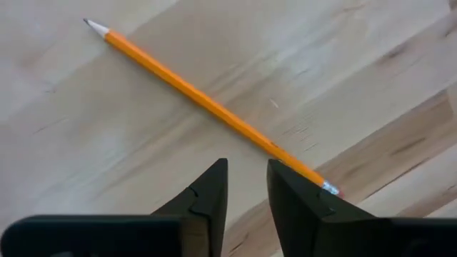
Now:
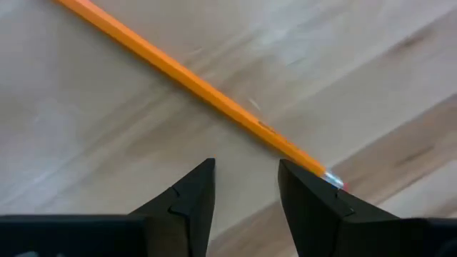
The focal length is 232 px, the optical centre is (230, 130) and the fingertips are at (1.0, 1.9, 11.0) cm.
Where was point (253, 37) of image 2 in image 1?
[271, 55]
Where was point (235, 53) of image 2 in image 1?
[258, 67]
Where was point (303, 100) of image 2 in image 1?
[310, 101]
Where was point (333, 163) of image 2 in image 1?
[337, 153]
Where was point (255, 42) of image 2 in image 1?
[272, 58]
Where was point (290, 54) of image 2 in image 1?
[299, 66]
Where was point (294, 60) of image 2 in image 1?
[302, 71]
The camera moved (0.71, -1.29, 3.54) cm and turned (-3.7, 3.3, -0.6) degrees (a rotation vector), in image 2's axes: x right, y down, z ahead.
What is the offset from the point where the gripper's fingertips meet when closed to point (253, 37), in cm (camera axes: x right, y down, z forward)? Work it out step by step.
Same point in image 1: (271, 55)
Lens distortion: small
Corrected for the turn = (271, 55) rotated by (3.7, -3.3, 0.6) degrees = (259, 39)
Shift in x = 259 − 253 = 6 px, too small to triangulate
Depth ≈ 10.3 cm
Right of the camera = (x − centre x) × depth ÷ focal length = (253 − 230) × 10.3 ÷ 232 = 1.0 cm
Down from the camera = (y − centre y) × depth ÷ focal length = (37 − 130) × 10.3 ÷ 232 = -4.1 cm
From the fingertips = (right, down, depth) − fingertips = (1.0, -4.1, 10.3) − (1.0, 1.9, 11.0) = (0.0, -6.0, -0.7) cm
Is that point where the fingertips would close? no
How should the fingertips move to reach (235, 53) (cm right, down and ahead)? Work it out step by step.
Same point in image 1: (258, 67)
Lens distortion: small
Corrected for the turn = (258, 67) rotated by (3.7, -3.3, 0.6) degrees = (246, 51)
Shift in x = 246 − 235 = 11 px
Pixels from centre = 246 − 230 = 16 px
Depth = (focal length × move right − pixels from centre × move ahead) ÷ shift = (232 × 0.71 − 16 × 3.54) ÷ 11 = (164.72 − 56.64) ÷ 11 = 108.08 ÷ 11 = 9.8 cm
Right of the camera = (x − centre x) × depth ÷ focal length = (235 − 230) × 9.8 ÷ 232 = 0.2 cm
Down from the camera = (y − centre y) × depth ÷ focal length = (53 − 130) × 9.8 ÷ 232 = -3.3 cm
From the fingertips = (right, down, depth) − fingertips = (0.2, -3.3, 9.8) − (1.0, 1.9, 11.0) = (-0.8, -5.2, -1.2) cm
Is that point where the fingertips would close? no
